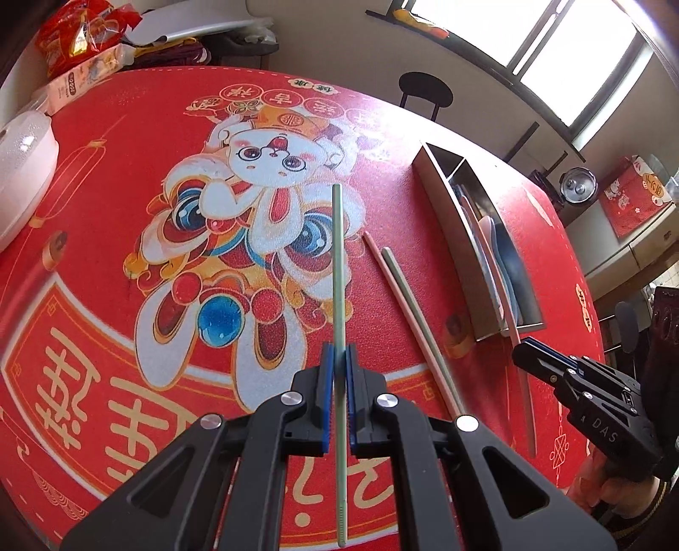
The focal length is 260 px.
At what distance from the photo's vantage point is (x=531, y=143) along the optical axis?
1.044 metres

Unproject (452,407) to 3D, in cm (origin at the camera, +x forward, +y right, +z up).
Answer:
(18.8, 9.8, -10.7)

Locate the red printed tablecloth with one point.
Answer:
(106, 254)

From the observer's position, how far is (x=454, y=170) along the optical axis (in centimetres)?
36.7

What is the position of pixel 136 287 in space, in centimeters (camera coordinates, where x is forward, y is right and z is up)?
(16.1, -15.7, -0.4)

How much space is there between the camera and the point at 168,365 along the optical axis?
0.146 m

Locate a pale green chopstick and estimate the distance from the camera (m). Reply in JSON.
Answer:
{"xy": [338, 271], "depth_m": 0.147}

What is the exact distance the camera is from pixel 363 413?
0.077 m

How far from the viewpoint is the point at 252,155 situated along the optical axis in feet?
0.854

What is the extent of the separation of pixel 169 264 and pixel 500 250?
36.4cm

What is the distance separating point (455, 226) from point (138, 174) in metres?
0.357

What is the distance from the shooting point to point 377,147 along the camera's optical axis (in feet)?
1.123

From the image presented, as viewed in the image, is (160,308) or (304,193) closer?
(160,308)

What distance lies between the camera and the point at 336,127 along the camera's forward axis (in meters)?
0.339

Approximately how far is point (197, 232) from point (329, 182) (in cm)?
14.9

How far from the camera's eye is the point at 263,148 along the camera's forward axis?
0.272m

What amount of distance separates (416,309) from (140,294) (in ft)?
0.754

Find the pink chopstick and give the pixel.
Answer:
[524, 394]

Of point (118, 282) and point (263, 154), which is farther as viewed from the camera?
point (263, 154)
